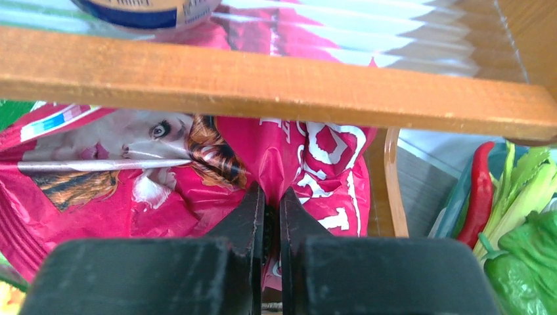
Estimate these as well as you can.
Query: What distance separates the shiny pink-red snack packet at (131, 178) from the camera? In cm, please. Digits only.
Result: 13.6
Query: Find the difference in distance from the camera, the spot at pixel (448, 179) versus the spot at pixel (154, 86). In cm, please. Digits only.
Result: 35.9
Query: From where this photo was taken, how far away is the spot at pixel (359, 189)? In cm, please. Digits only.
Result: 13.9
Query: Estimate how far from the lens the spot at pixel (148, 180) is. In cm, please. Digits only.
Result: 13.9
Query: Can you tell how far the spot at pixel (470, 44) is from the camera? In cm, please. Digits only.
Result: 11.6
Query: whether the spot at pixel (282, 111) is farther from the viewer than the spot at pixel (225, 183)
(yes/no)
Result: no
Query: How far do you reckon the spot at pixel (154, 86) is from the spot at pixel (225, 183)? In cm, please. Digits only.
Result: 7.7
